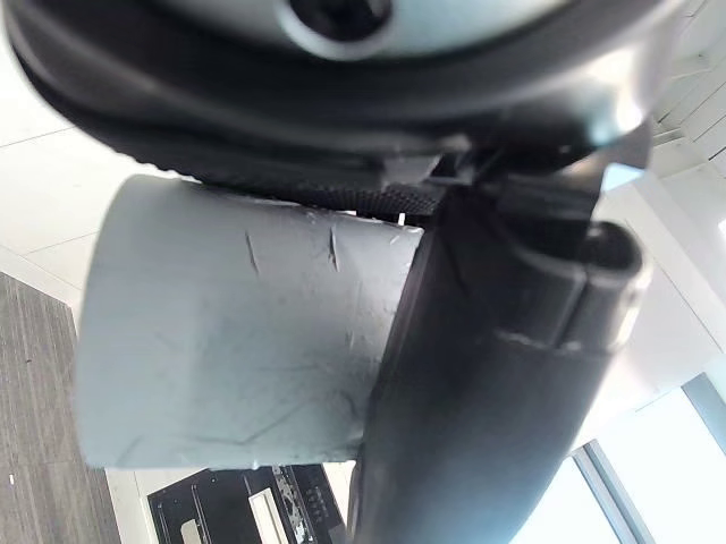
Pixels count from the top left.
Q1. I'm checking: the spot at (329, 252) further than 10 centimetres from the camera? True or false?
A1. False.

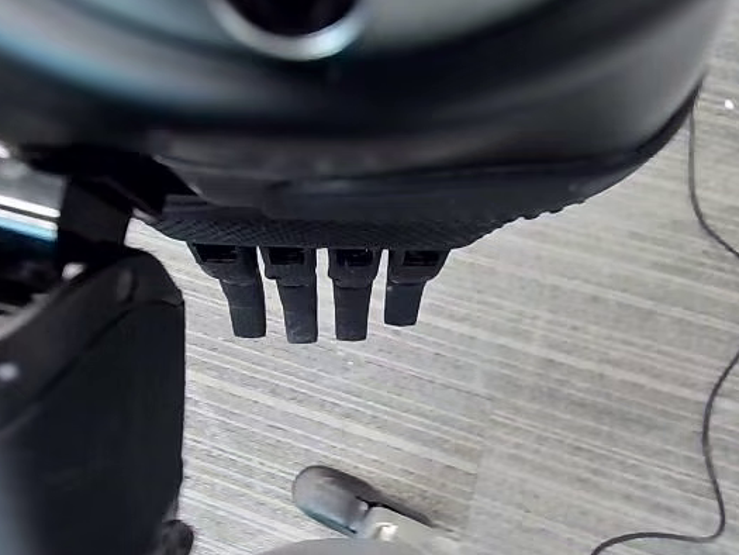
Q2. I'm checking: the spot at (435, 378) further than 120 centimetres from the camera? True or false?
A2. False.

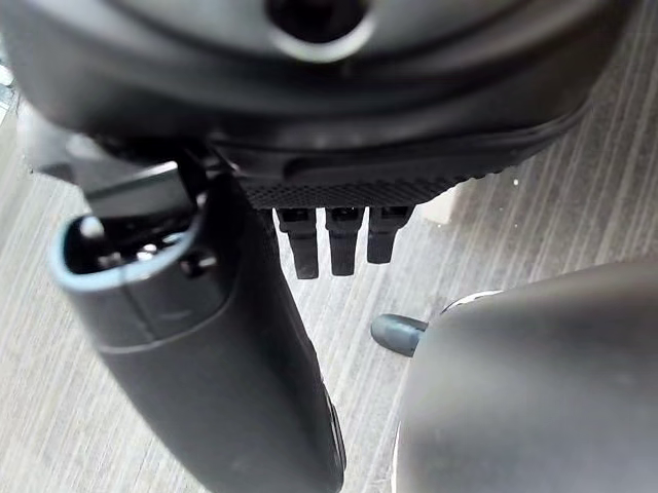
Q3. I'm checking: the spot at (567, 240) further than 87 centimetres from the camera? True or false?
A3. False.

